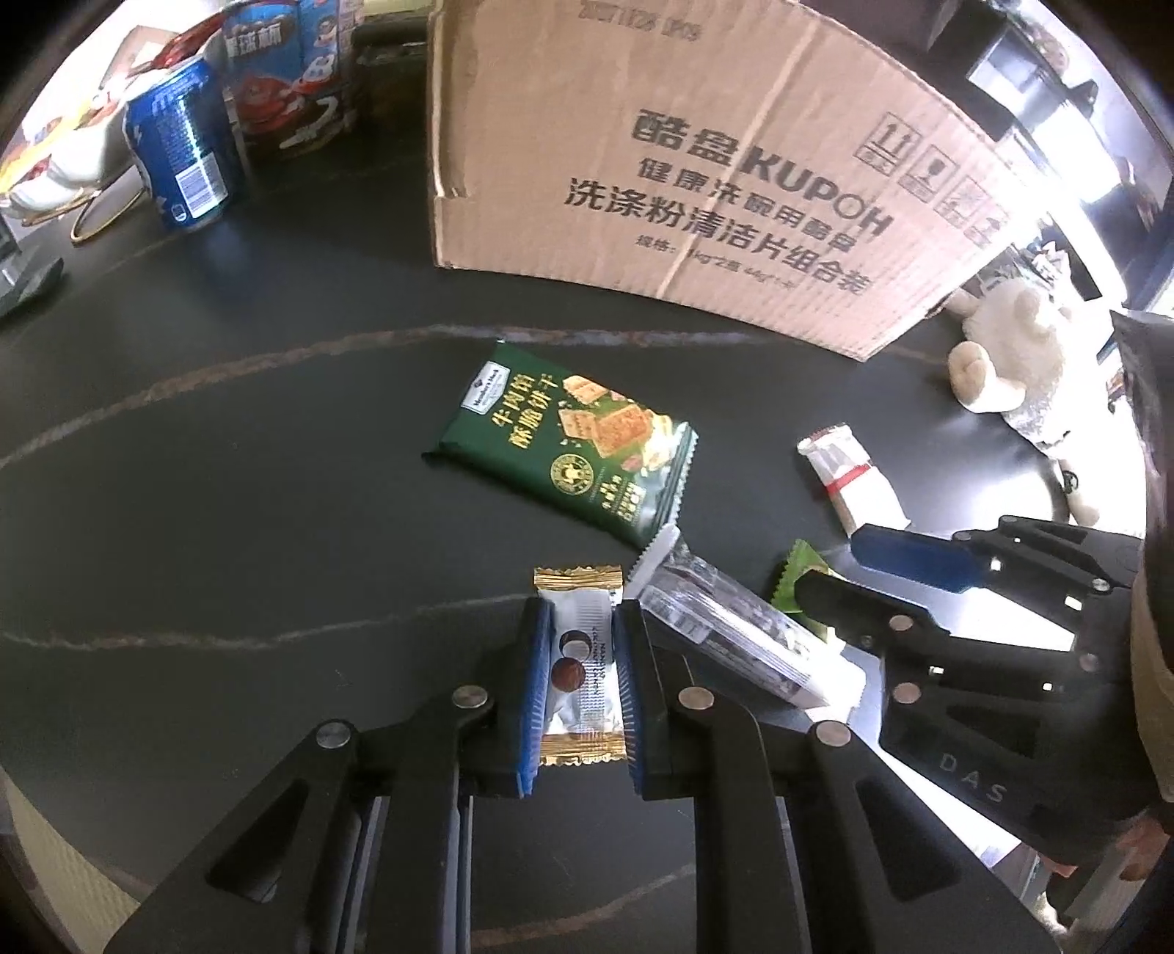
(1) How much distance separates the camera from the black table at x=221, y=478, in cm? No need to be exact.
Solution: Roughly 13 cm from the viewpoint.
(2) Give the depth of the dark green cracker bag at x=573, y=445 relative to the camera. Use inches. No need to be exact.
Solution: 6 in from the camera.
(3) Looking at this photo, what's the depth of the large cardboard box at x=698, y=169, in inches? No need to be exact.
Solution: Maybe 5 in.
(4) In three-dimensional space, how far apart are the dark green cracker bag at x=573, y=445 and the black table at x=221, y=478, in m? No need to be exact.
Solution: Looks like 0.14 m.
